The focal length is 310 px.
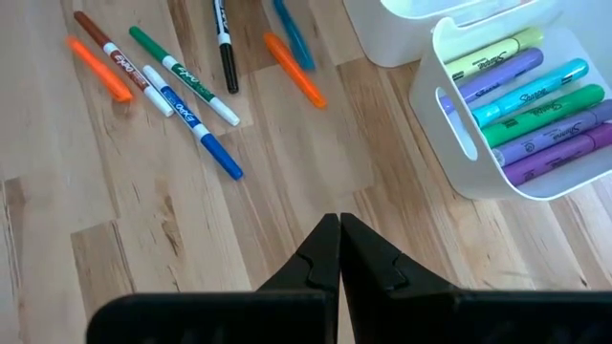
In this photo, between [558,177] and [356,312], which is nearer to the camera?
[356,312]

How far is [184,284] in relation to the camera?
25.2cm

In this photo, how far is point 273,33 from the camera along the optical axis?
0.955ft

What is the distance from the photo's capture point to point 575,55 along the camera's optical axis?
0.292m

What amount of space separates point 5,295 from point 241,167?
0.702 ft

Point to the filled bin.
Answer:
(448, 123)

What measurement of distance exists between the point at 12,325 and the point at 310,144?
0.279m

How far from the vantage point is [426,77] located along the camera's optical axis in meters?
0.233

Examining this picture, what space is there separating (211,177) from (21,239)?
165mm

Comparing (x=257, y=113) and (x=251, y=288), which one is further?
(x=257, y=113)

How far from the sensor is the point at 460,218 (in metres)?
0.266

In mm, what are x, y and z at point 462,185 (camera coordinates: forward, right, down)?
(251, 123, 11)

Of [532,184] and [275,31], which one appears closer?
[532,184]

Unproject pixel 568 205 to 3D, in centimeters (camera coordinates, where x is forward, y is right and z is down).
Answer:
(26.9, 22.6, 2.9)

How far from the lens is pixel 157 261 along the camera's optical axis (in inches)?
10.06

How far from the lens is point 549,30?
0.967 ft

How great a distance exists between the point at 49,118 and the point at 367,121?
0.946 feet

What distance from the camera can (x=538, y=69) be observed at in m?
0.286
